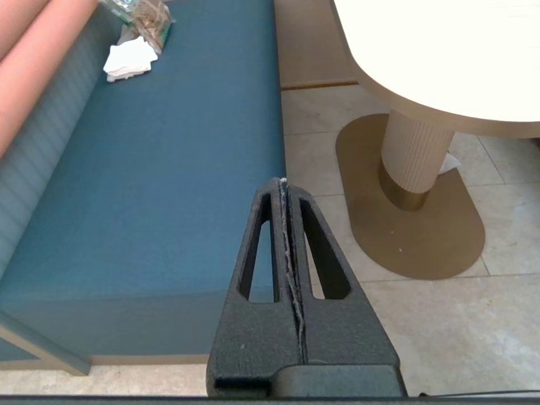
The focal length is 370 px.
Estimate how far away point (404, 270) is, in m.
1.051
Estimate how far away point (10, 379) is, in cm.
97.4
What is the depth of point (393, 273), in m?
1.053
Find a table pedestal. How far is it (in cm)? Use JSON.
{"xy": [417, 226], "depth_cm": 113.3}
